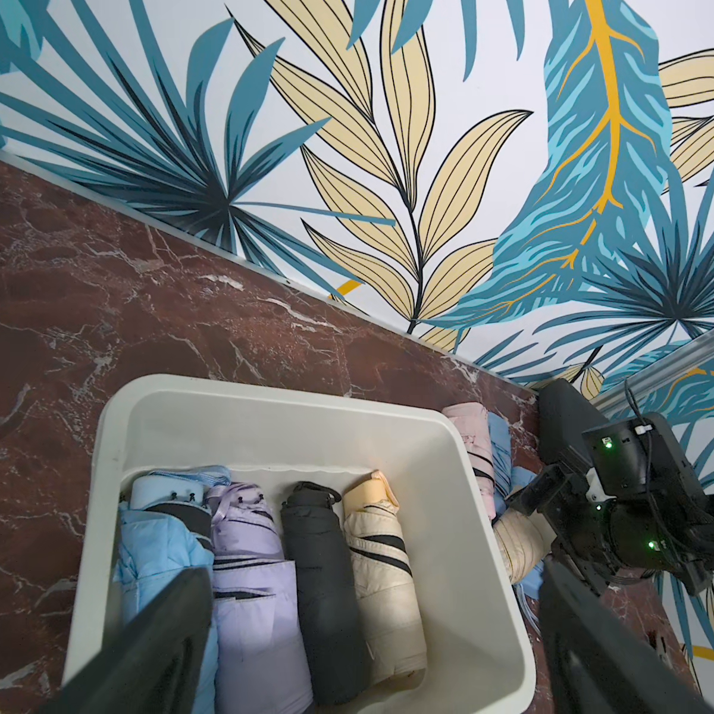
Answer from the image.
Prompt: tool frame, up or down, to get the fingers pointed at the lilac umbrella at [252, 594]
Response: down

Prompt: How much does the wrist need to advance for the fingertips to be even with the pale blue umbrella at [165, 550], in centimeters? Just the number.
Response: 12.6

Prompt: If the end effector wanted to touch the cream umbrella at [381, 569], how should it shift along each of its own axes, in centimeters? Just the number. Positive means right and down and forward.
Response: [1.0, 24.3, 18.3]

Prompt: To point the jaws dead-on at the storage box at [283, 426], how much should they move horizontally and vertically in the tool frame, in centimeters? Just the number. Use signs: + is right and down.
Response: [-7.0, 10.4]

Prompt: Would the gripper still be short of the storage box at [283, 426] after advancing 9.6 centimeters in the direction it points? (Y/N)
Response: Y

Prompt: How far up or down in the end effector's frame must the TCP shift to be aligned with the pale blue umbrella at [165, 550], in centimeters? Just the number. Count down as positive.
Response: 14.7

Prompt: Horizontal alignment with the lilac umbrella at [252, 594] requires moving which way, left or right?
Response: left

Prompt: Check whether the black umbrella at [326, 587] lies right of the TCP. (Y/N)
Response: N

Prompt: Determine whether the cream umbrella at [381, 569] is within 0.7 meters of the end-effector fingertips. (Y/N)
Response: Y

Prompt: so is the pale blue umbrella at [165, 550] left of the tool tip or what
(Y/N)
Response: Y

